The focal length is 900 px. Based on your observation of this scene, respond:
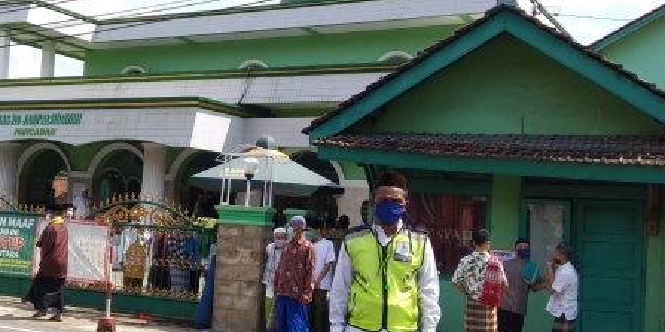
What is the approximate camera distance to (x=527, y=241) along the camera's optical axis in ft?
38.6

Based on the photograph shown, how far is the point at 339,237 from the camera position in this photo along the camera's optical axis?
495 inches

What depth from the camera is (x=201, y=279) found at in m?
13.5

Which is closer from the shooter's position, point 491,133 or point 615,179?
point 615,179

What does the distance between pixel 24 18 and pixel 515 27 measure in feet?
60.2

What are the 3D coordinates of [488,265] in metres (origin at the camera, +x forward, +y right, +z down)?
(10.59, 1.81, 1.16)

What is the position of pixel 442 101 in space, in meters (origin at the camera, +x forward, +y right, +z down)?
(13.70, 1.65, -0.96)

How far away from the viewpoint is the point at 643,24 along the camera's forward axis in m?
19.7

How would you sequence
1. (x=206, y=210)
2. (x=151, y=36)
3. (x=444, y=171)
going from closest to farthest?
1. (x=444, y=171)
2. (x=206, y=210)
3. (x=151, y=36)

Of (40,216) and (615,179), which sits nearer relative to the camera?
(615,179)

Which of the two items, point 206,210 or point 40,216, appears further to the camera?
point 206,210

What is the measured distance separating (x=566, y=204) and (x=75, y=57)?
22.0m

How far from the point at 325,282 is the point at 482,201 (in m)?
2.61

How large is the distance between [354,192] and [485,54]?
26.7ft

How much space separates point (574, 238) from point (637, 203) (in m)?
0.91

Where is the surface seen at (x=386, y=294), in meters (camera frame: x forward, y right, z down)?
(4.92, 0.29, 0.70)

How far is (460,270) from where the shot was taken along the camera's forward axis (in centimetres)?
1073

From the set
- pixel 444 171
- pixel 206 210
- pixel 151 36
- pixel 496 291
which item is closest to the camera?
pixel 496 291

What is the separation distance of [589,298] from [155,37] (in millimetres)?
18147

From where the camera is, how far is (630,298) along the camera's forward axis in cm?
1191

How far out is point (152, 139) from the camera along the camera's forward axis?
812 inches

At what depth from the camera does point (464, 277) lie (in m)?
10.7

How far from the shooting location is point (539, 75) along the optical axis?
43.0 feet
